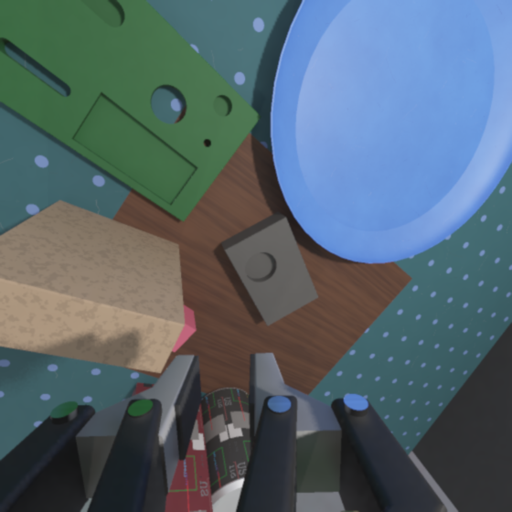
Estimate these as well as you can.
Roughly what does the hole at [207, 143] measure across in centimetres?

0.6

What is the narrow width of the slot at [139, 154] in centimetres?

3.9

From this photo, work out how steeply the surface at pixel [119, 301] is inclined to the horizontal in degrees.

90

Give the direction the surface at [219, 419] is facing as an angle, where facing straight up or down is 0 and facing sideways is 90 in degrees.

90

